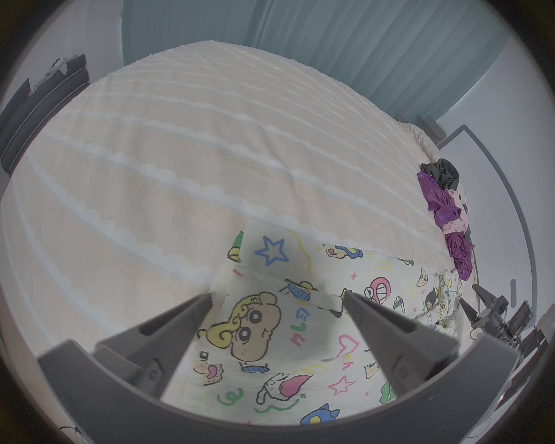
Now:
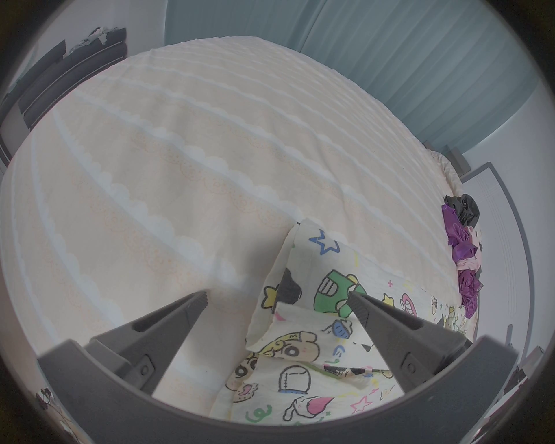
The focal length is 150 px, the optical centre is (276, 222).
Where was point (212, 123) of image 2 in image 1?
[161, 139]
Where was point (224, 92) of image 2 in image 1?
[173, 106]
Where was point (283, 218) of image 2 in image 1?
[229, 211]
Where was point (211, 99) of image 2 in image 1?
[161, 116]
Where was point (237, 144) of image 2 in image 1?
[184, 154]
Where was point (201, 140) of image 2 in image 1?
[153, 157]
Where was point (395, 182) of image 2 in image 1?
[356, 158]
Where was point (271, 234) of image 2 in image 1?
[218, 227]
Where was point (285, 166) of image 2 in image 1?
[229, 164]
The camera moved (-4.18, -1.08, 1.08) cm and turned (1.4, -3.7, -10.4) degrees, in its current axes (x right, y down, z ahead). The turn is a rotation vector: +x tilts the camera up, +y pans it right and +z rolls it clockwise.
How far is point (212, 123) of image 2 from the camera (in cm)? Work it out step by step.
Same point in image 1: (161, 139)
Lens distortion: too large to triangulate
Depth by eye: about 15.5 cm
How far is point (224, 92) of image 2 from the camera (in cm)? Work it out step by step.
Same point in image 1: (173, 106)
Lens distortion: too large to triangulate
Depth by eye: about 18.9 cm
